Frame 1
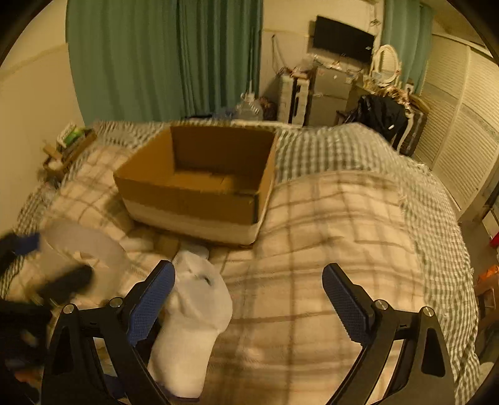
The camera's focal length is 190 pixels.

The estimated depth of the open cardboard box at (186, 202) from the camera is 0.224 meters.
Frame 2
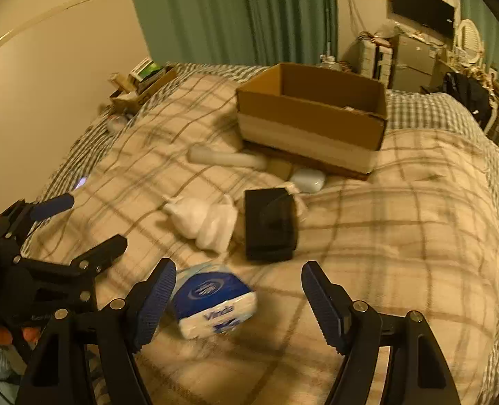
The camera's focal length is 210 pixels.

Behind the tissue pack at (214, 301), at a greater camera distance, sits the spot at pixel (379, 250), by 0.035 meters.
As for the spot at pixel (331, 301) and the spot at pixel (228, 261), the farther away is the spot at pixel (228, 261).
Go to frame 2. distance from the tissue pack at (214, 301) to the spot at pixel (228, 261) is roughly 0.082 meters
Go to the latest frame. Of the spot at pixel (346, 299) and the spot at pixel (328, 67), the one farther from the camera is the spot at pixel (328, 67).
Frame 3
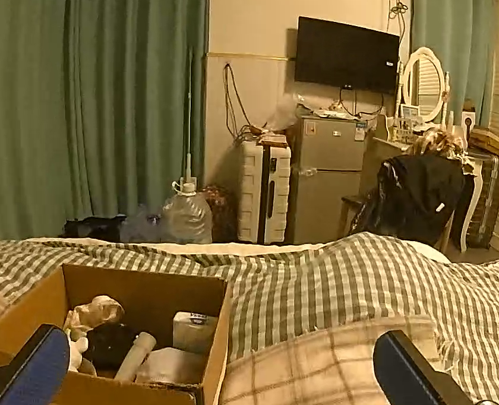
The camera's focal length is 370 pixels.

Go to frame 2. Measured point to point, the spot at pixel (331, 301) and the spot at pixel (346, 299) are 0.008 meters apart.
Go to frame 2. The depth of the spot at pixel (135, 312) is 0.066 meters.
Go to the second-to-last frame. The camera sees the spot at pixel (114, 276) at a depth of 0.155 meters.
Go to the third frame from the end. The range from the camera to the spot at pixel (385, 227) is 0.239 meters.
